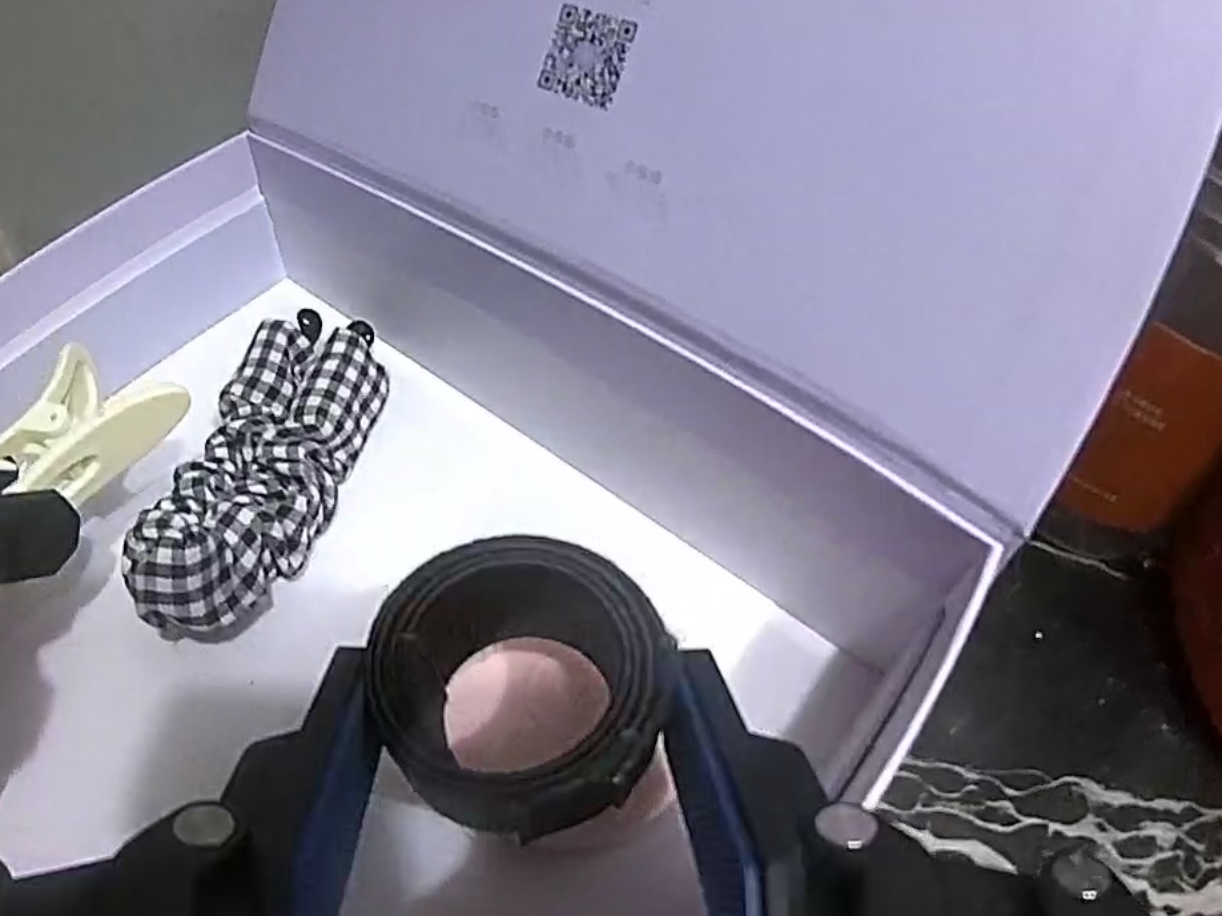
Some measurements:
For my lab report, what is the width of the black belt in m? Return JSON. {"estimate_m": 0.041}
